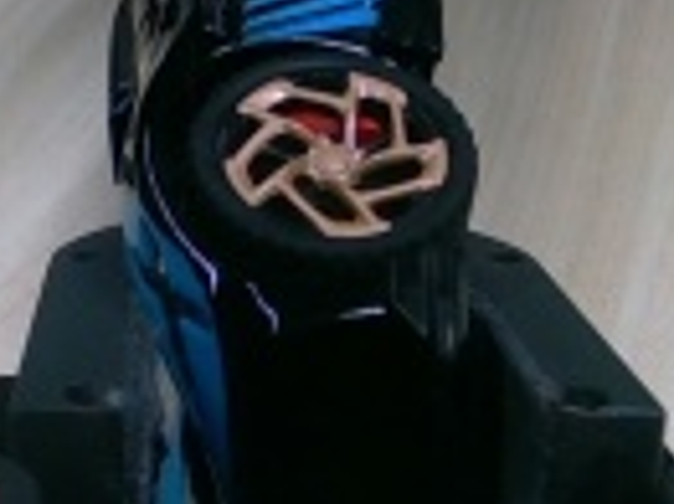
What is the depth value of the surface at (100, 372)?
Along the camera's viewing axis, the surface at (100, 372) is 7.4cm out.
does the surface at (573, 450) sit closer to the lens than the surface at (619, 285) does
Yes
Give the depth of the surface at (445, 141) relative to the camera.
Relative to the camera, the surface at (445, 141) sits at a depth of 7.6cm.
